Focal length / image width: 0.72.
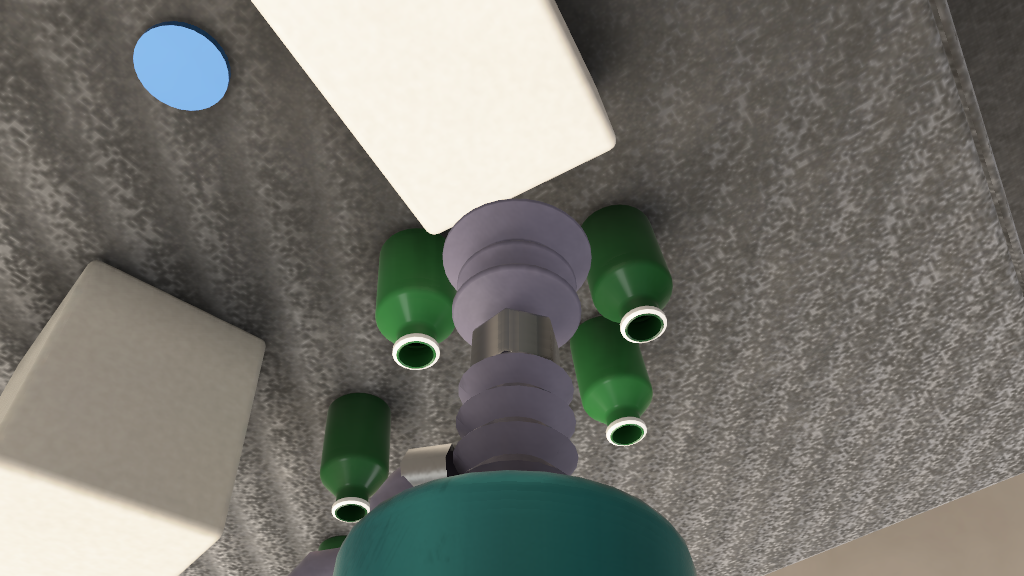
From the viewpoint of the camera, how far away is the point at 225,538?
60.8cm

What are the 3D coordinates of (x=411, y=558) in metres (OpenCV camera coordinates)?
(-0.009, 0.024, 0.067)

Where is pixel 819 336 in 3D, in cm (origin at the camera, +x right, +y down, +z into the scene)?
(21.3, 3.4, 51.4)

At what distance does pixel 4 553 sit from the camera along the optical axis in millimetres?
355

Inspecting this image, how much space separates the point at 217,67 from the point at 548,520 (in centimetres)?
33.9

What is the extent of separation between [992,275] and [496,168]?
364 millimetres

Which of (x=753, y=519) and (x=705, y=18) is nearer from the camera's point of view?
(x=705, y=18)

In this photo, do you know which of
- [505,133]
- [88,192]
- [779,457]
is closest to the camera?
[505,133]

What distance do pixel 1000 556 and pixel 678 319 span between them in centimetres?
148.2

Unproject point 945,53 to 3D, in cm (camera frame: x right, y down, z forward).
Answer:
(22.6, -12.2, 38.6)

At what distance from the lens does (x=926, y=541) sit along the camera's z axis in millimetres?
1636

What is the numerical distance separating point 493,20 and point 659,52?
11.3 centimetres

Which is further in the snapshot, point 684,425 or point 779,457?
point 779,457

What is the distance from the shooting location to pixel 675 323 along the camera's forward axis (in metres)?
0.493

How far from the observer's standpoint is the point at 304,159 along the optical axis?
39.0cm

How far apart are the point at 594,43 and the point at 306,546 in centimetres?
47.9

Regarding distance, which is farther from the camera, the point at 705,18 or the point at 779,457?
the point at 779,457

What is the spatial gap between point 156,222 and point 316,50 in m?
0.174

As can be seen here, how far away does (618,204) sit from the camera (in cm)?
42.3

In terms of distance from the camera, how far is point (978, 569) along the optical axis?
1547 mm

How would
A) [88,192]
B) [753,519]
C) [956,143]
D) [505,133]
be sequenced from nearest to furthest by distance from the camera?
[505,133] < [88,192] < [956,143] < [753,519]

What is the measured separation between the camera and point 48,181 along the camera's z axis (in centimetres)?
38.5

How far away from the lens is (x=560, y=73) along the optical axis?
1.009ft
